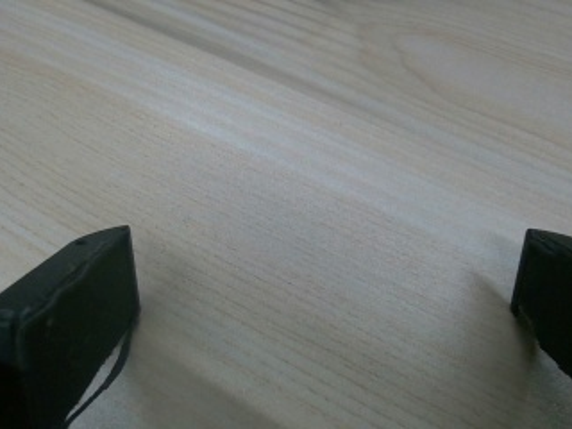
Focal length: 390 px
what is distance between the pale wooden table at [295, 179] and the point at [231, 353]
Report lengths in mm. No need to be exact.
51
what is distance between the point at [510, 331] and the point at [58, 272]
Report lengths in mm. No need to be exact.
98
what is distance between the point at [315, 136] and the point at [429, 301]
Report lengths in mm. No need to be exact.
58
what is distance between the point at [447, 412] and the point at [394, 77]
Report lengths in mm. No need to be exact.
102
